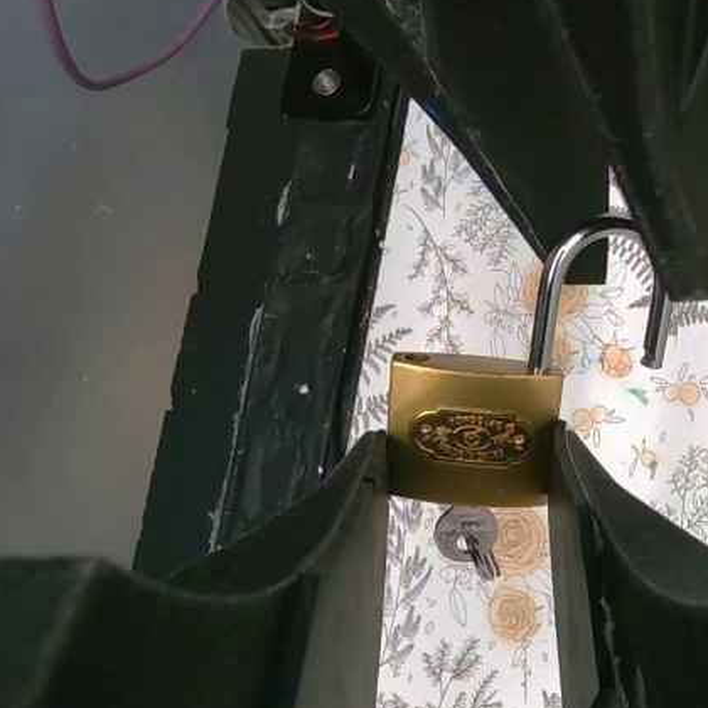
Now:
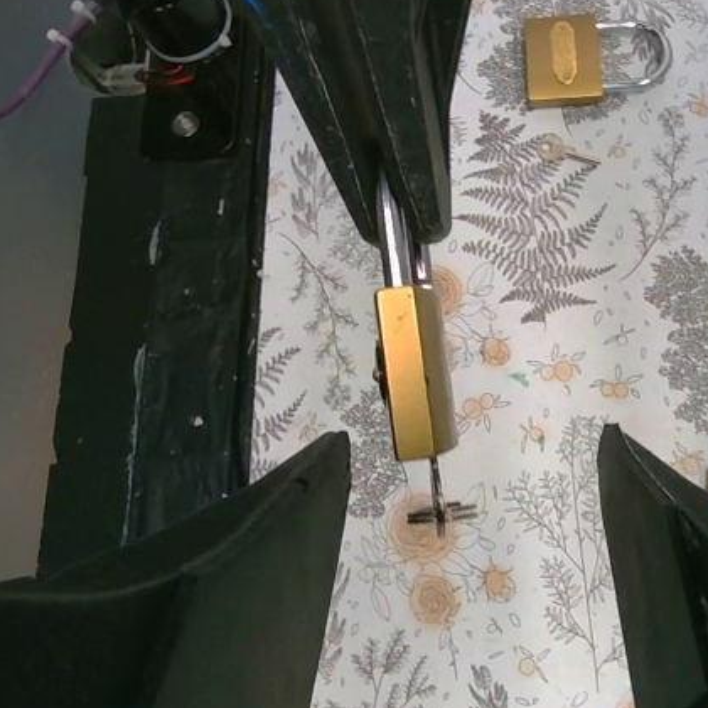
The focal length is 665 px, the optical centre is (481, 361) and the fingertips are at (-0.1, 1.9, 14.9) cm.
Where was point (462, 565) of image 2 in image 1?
[548, 585]
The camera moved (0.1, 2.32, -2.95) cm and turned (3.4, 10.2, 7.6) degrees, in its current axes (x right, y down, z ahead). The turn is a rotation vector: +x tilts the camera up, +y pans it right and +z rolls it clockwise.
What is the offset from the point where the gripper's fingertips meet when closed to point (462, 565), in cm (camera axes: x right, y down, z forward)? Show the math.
In image 1: (548, 585)
Lens distortion: small
Corrected for the turn = (548, 585) rotated by (-3.4, -10.2, -7.6) degrees = (462, 625)
Disparity in y = 625 - 565 = 60 px
Pixels from centre = 625 - 361 = 264 px
Depth = (focal length * move down - pixels from centre * move ahead) / disparity = (665 * 2.32 - 264 * (-2.95)) / 60 = (1542.8 - (-778.8)) / 60 = 2321.6 / 60 = 38.7 cm
Right of the camera = (x - centre x) * depth / focal length = (462 - 481) * 38.7 / 665 = -1.1 cm
Down from the camera = (y - centre y) * depth / focal length = (565 - 361) * 38.7 / 665 = 11.9 cm
From the fingertips = (right, down, depth) - fingertips = (-1.1, 11.9, 38.7) - (-0.1, 1.9, 14.9) = (-1.0, 10.0, 23.8) cm
If I closed now, would that point be between the fingertips? no
